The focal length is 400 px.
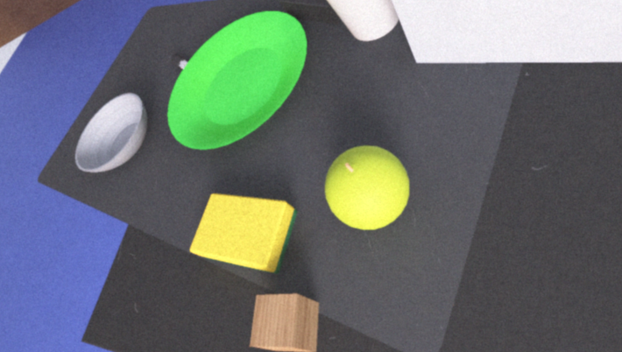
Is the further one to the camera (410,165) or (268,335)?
(410,165)

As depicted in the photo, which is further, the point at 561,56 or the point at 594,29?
the point at 561,56

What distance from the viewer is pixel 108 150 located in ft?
1.977

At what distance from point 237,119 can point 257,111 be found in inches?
1.22

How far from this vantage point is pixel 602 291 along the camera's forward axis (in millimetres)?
257

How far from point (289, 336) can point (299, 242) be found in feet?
0.318

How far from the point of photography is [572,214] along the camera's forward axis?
28.3cm

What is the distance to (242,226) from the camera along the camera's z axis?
38.8 centimetres

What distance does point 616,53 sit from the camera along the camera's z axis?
307mm

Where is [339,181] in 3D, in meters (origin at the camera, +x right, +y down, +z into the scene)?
(0.022, 0.004, 0.311)

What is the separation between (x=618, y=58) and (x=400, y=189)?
0.659 ft

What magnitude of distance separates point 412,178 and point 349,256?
8.9 cm

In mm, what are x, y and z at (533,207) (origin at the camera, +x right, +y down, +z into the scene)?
(165, 24, 297)

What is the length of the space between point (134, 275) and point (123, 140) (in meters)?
0.228

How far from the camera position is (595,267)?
264 mm

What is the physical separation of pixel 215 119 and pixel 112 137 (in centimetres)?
20.6

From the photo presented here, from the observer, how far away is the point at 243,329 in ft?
1.204

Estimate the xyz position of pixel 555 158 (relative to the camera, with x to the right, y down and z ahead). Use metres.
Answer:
(0.187, -0.014, 0.305)

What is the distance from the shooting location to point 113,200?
54.9 cm

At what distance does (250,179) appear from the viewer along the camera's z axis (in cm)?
44.6
